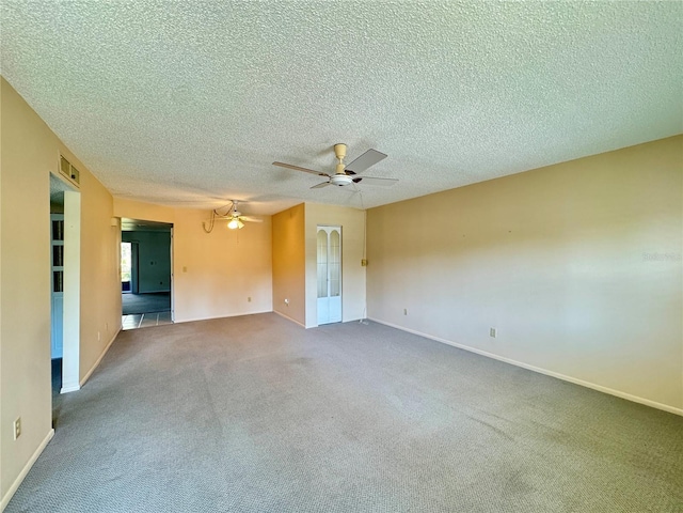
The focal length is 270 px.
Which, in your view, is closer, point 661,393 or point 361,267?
point 661,393

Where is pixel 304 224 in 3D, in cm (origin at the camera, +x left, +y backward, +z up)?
(74, -555, 64)

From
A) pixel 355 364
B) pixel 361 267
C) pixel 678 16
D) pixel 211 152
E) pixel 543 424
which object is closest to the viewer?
pixel 678 16

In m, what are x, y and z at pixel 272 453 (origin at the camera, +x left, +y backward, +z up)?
(0.51, -2.05, -1.47)

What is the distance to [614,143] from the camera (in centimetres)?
271

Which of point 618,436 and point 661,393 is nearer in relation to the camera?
point 618,436

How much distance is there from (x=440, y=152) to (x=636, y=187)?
1.98 m

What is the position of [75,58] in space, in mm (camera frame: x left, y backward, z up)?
(1443, -1489, 1073)

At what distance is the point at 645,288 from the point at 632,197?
920 millimetres

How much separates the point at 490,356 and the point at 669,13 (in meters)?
3.81

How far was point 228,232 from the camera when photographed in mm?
6766

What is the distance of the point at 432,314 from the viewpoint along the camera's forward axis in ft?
15.9

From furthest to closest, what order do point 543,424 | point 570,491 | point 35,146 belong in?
point 543,424, point 35,146, point 570,491

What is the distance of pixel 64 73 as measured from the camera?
1618mm

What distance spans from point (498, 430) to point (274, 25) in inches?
127

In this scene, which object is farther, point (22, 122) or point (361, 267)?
point (361, 267)

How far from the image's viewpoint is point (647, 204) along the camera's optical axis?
2.71 metres

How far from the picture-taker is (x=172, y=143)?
263cm

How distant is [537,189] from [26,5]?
177 inches

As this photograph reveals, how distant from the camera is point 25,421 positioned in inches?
72.7

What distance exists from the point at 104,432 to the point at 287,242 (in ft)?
14.9

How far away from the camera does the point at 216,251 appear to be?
663 cm

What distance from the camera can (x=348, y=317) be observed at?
6145 mm
